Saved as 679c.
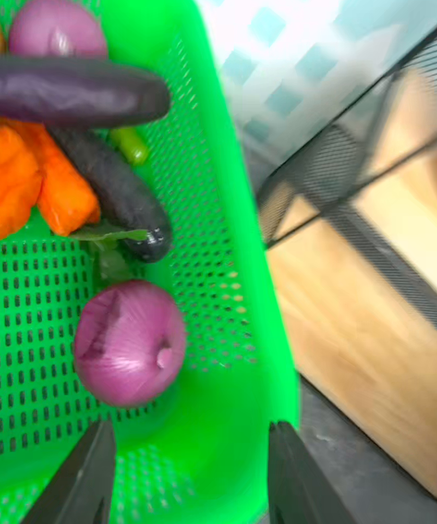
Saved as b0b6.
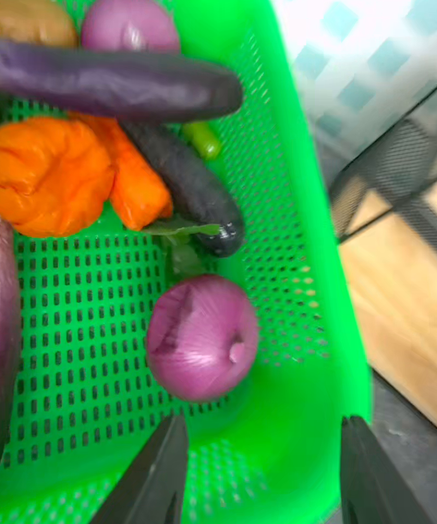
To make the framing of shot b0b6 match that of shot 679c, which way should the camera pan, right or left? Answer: Right.
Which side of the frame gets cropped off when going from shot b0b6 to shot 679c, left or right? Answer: Left.
